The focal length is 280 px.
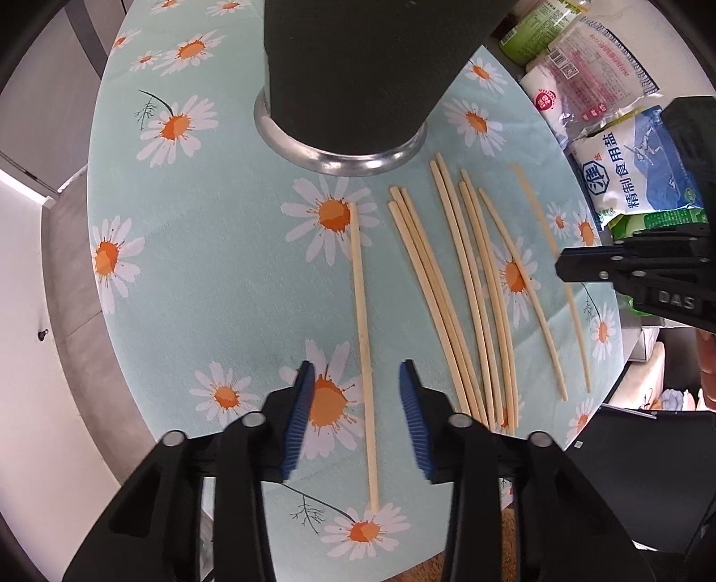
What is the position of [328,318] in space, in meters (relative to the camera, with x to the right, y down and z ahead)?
(-0.017, 0.010, 0.146)

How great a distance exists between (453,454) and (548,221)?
220mm

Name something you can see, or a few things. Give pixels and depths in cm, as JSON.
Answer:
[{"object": "loose chopsticks", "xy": [470, 288], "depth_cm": 16.4}, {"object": "single chopstick", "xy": [361, 323], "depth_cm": 14.9}, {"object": "daisy tablecloth", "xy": [215, 278], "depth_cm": 13.4}, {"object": "dark utensil holder", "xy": [354, 67], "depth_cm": 8.0}]

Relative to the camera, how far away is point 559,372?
183mm

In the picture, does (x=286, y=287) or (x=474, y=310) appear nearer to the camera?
(x=286, y=287)

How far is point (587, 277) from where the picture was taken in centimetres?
13.1

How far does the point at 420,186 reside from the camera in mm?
165

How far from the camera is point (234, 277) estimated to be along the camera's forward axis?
0.136 metres

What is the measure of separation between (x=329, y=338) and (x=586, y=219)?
11.18 inches

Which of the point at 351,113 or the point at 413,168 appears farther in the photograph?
the point at 413,168

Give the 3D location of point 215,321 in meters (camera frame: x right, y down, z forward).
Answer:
(-0.076, 0.011, 0.132)

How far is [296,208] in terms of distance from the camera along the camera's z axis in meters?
0.146

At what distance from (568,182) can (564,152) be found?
4.6cm

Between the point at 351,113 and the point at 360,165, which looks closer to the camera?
the point at 351,113

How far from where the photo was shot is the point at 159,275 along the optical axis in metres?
0.126

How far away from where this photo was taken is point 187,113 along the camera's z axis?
0.433ft

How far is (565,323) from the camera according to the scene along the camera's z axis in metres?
0.191

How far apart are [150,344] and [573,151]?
42.3 cm
